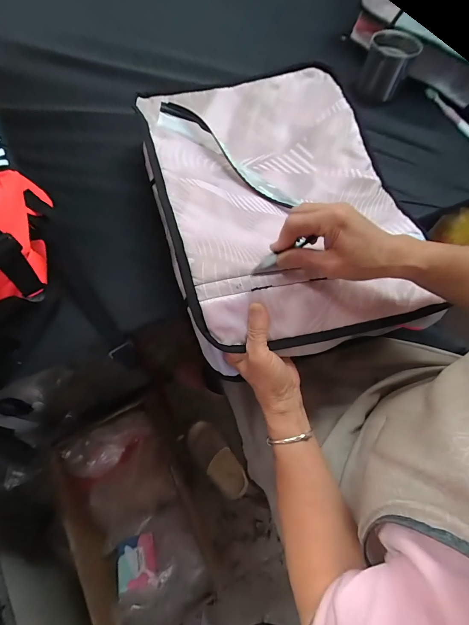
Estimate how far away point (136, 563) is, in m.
0.781
